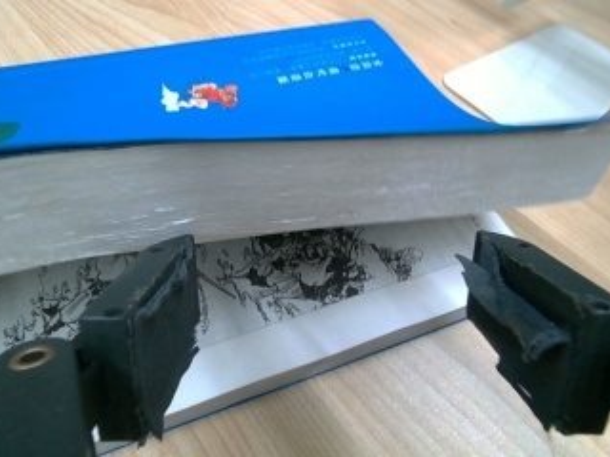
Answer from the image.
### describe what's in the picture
A thick blue-covered book lies partly open on a light wood surface, showing a page with black ink illustrations, with two black gripper fingers in the foreground and a whitish flat object at the upper right.

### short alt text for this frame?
Open illustrated book between black gripper fingers

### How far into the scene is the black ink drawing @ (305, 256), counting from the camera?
approximately 17.7 centimetres

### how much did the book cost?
Can't tell from the photo

